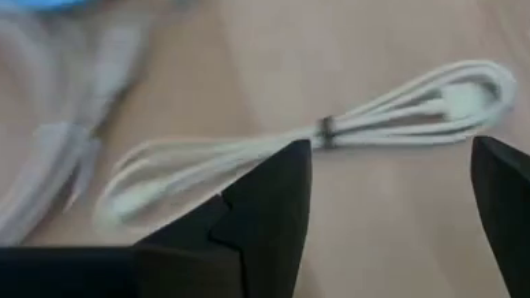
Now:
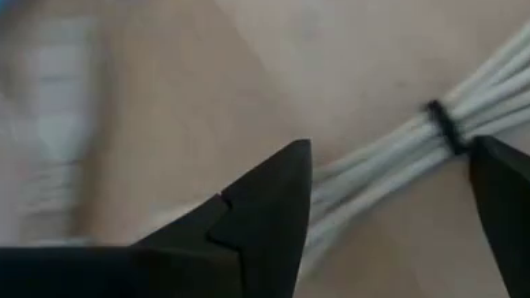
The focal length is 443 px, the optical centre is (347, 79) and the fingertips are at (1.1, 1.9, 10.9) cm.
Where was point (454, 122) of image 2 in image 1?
[334, 131]
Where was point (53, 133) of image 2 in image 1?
[108, 74]
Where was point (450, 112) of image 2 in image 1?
[334, 125]
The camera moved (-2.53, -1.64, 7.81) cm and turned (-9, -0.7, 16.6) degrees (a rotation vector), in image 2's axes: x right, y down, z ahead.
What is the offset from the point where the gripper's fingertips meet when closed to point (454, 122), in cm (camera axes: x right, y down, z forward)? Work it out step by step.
Match in image 1: (334, 131)
Lens distortion: small
Corrected for the turn = (334, 131) rotated by (9, 0.7, -16.6) degrees = (345, 63)
Shift in x = 345 - 454 = -109 px
Pixels from centre = 345 - 347 = -2 px
Depth = (focal length · move right - pixels from centre · move ahead) / shift = (443 · (-2.53) - (-2) · 7.81) / (-109) = (-1120.79 - (-15.62)) / (-109) = -1105.17 / (-109) = 10.1 cm
Right of the camera = (x - centre x) · depth / focal length = (454 - 347) · 10.1 / 443 = 2.4 cm
Down from the camera = (y - centre y) · depth / focal length = (122 - 79) · 10.1 / 443 = 1.0 cm
From the fingertips = (right, down, depth) - fingertips = (2.4, 1.0, 10.1) - (1.1, 1.9, 10.9) = (1.3, -0.9, -0.8) cm
Would closing now pinch that exact spot? maybe
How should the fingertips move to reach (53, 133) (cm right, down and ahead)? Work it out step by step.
Match in image 1: (108, 74)
Lens distortion: small
Corrected for the turn = (108, 74) rotated by (9, 0.7, -16.6) degrees = (113, 73)
Shift in x = 113 - 53 = 60 px
Pixels from centre = 113 - 347 = -234 px
Depth = (focal length · move right - pixels from centre · move ahead) / shift = (443 · (-2.53) - (-234) · 7.81) / 60 = (-1120.79 - (-1827.54)) / 60 = 706.75 / 60 = 11.8 cm
Right of the camera = (x - centre x) · depth / focal length = (53 - 347) · 11.8 / 443 = -7.8 cm
Down from the camera = (y - centre y) · depth / focal length = (133 - 79) · 11.8 / 443 = 1.4 cm
From the fingertips = (right, down, depth) - fingertips = (-7.8, 1.4, 11.8) - (1.1, 1.9, 10.9) = (-8.9, -0.5, 0.9) cm
Would closing now pinch that exact spot? no
